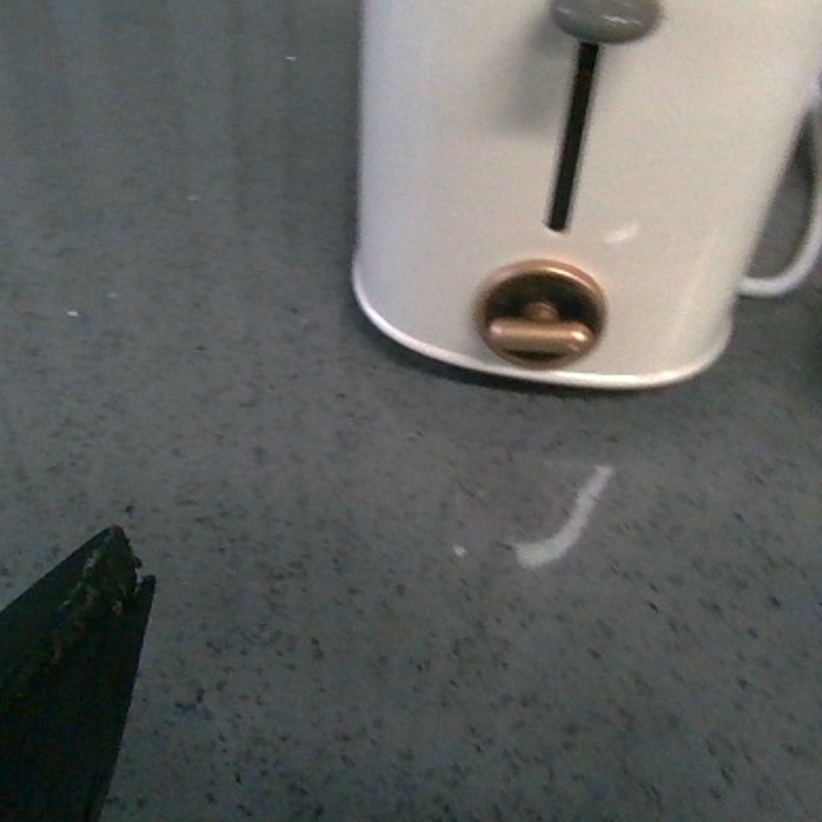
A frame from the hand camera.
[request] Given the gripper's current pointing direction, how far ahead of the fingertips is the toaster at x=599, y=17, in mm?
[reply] 110
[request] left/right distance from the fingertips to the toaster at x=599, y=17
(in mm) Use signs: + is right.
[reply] +34
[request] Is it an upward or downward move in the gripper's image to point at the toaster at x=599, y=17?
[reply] up
